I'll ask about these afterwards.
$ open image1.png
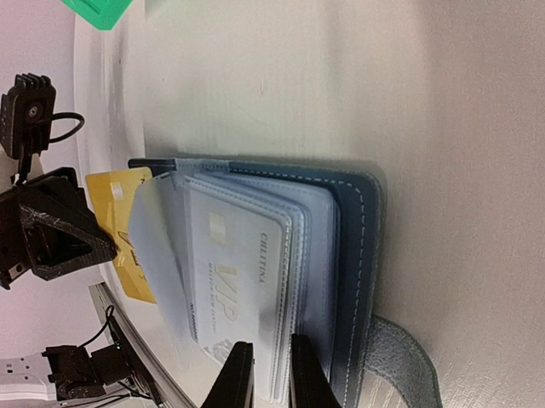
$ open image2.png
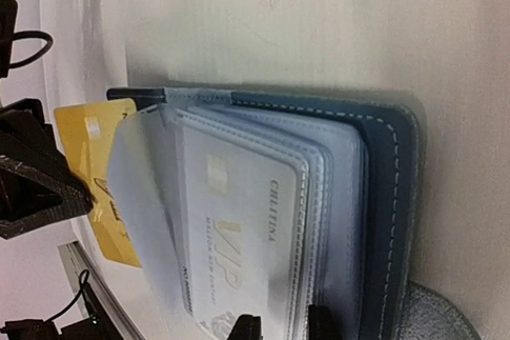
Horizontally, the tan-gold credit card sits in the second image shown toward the left.
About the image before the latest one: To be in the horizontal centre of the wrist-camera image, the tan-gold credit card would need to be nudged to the right.
